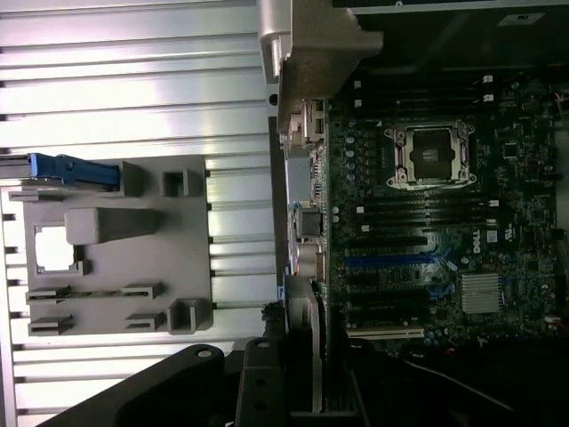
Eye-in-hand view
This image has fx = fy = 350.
Weighing the gpu at (304, 313) against the grey parts fixture at (116, 199) for camera distance, the nearer is the gpu.
From the viewpoint of this photo, the spot at (165, 202) is 41.3 centimetres away.
The spot at (222, 92) is at a depth of 41.1 centimetres.
Going straight from the spot at (222, 92) to the gpu at (304, 313) covers 34.5 centimetres.
